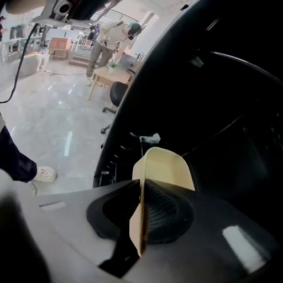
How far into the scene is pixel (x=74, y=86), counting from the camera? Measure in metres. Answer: 1.01 m
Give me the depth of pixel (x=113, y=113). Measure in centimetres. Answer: 110 cm
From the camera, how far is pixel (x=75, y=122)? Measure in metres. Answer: 0.76 m
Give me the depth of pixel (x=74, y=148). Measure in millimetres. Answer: 639 mm
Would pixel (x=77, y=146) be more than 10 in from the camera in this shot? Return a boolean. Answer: True
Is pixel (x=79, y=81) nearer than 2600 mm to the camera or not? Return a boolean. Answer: True
